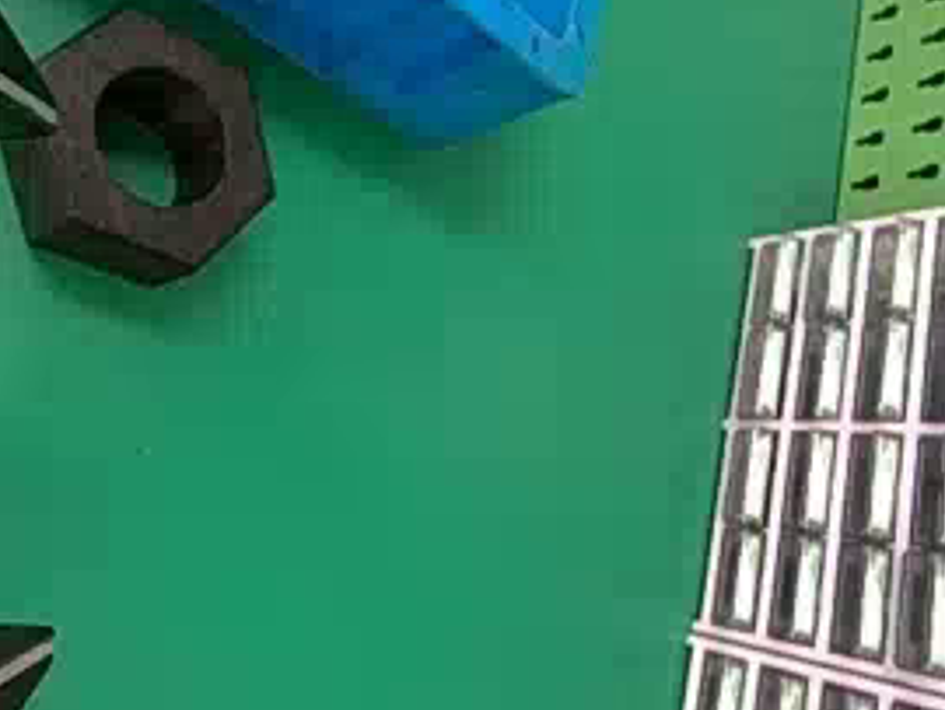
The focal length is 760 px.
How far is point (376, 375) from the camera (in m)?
0.392
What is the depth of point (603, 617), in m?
0.509
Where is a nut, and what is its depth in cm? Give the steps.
Position in the image: (232, 180)
Endpoints: (95, 265), (197, 43)
Size in the image = √((197 - 95)² + (265 - 43)²) = 244 px
Actual size ≈ 9.2 cm
Depth = focal length × actual size / size in the image = 760 × 9.2 / 244 = 28.7 cm
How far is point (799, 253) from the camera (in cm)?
60.2
